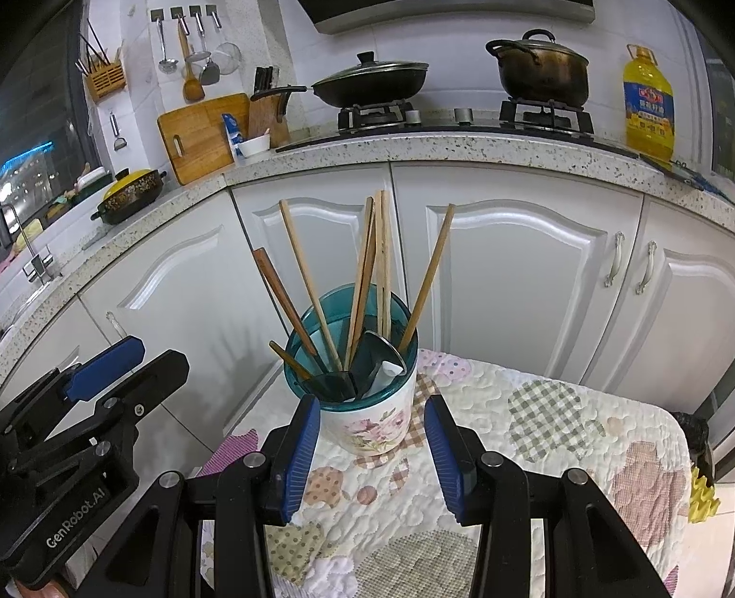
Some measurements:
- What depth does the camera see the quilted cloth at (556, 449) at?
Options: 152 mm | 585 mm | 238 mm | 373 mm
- 238 mm
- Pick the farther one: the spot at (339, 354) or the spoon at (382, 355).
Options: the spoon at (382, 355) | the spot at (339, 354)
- the spot at (339, 354)
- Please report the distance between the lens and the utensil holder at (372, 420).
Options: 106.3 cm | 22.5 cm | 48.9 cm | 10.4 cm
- 22.5 cm
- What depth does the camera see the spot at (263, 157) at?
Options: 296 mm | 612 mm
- 612 mm
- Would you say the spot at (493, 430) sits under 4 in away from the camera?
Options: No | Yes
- No
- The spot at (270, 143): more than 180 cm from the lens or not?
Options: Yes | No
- No
